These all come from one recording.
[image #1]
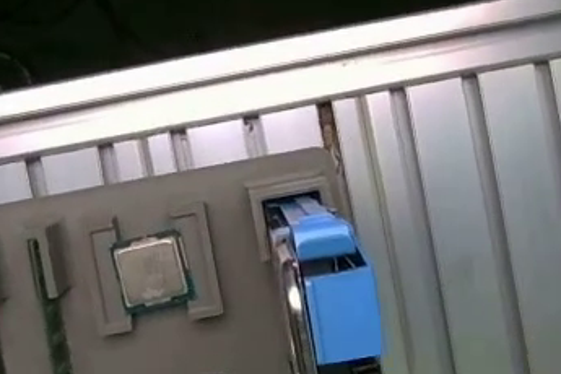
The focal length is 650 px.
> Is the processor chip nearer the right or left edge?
Left
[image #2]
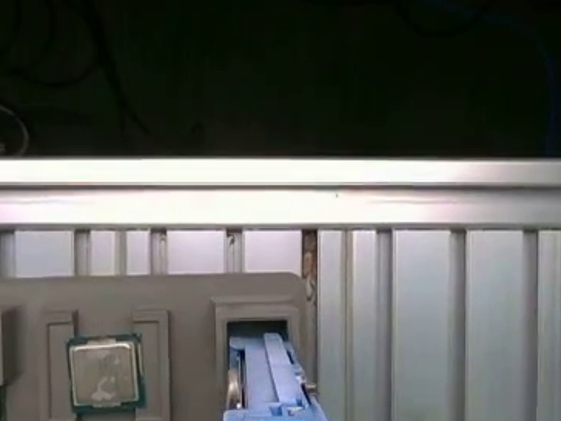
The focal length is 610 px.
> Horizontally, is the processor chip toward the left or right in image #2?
Left
